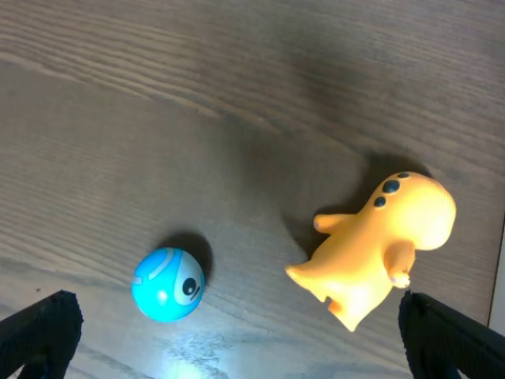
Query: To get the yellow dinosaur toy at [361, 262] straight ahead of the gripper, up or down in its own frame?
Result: down
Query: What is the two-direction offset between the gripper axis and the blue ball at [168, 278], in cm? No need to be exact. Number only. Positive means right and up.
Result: [-5, -10]
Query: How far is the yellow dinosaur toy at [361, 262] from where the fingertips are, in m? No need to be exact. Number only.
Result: 0.19
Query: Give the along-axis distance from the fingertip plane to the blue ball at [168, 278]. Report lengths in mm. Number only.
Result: 134
